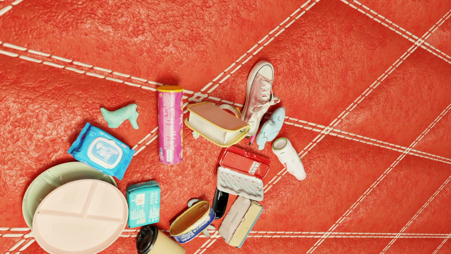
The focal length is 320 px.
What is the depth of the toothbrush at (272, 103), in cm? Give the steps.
Edge pixels: (279, 98), (249, 144)
Physical span across the view ≈ 18.5 cm
Span in pixels = sqrt((279 - 249)^2 + (144 - 98)^2) = 55 px
Distance from the camera = focal length * physical span / span in pixels = 320 * 18.5 / 55 = 107.6 cm
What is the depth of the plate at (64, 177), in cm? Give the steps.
Edge pixels: (24, 220), (112, 177)
Physical span across the view ≈ 25.9 cm
Span in pixels = sqrt((112 - 24)^2 + (220 - 177)^2) = 98 px
Distance from the camera = focal length * physical span / span in pixels = 320 * 25.9 / 98 = 84.6 cm
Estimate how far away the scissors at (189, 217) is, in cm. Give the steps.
Edge pixels: (170, 228), (214, 228)
Physical span across the view ≈ 14.7 cm
Span in pixels = 214 - 170 = 44 px
Distance from the camera = focal length * physical span / span in pixels = 320 * 14.7 / 44 = 106.9 cm
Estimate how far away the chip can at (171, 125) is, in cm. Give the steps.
Edge pixels: (170, 85), (170, 164)
Physical span across the view ≈ 21.8 cm
Span in pixels = 164 - 85 = 79 px
Distance from the camera = focal length * physical span / span in pixels = 320 * 21.8 / 79 = 88.3 cm
